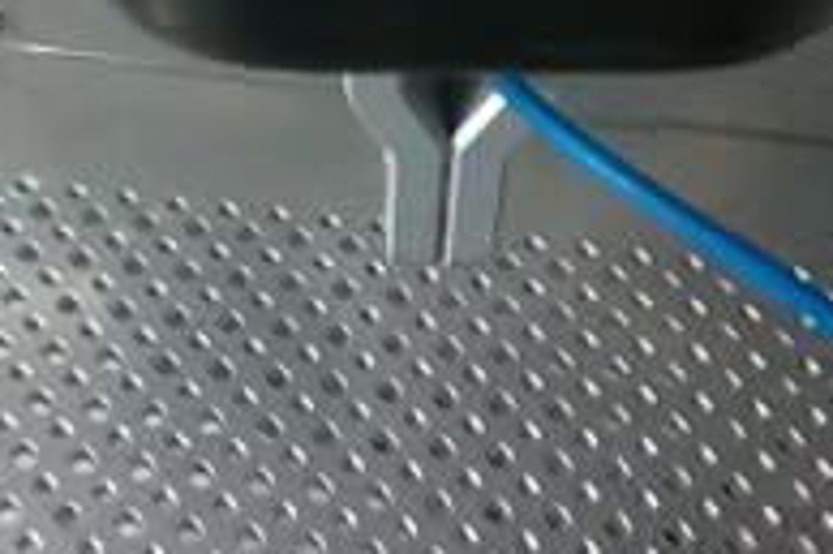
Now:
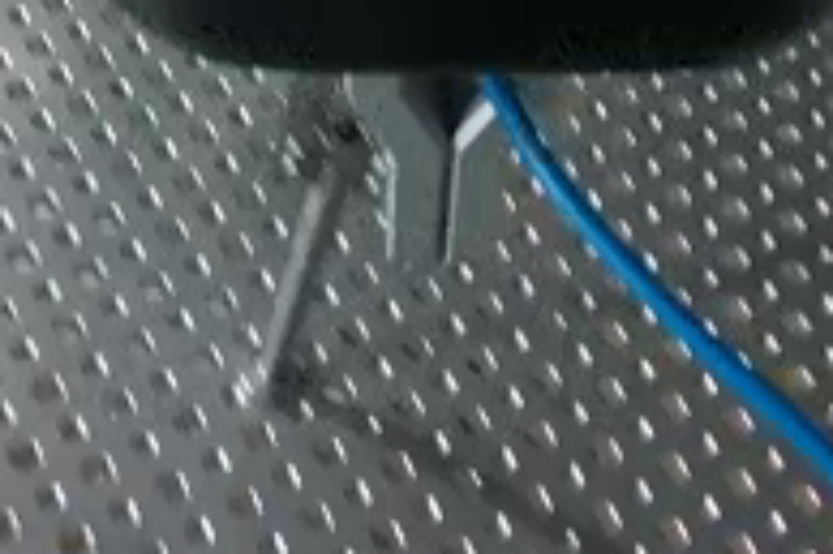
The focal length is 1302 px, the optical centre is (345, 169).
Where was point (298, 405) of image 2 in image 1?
out of view
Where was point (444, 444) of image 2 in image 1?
out of view
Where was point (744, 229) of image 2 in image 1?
out of view
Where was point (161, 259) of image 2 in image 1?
out of view
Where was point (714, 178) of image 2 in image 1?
out of view
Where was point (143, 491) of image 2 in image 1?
out of view
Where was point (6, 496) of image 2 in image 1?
out of view
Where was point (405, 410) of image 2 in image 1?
out of view
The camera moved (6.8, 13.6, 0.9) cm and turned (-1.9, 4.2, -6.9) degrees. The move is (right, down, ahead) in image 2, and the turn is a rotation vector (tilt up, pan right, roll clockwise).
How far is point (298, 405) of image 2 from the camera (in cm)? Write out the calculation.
Match in image 1: out of view, so can't triangulate
Depth ≈ 37.3 cm
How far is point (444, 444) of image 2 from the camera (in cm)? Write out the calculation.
Match in image 1: out of view, so can't triangulate
Depth ≈ 37.5 cm
